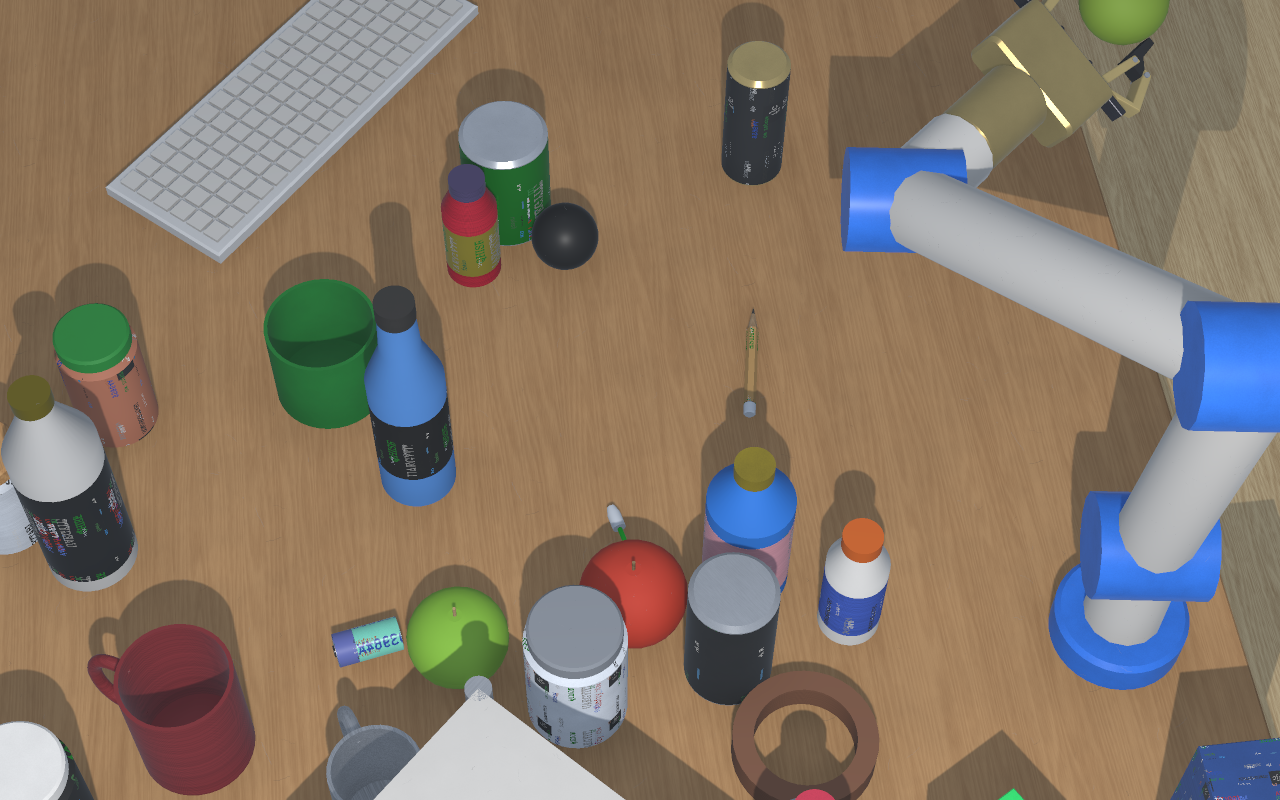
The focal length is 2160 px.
range to pixel [591, 483]: 1.7 m.
the bottle near [854, 583] camera depth: 1.6 m.
the mug near [321, 340] ↔ pixel [346, 732] distance: 0.4 m.
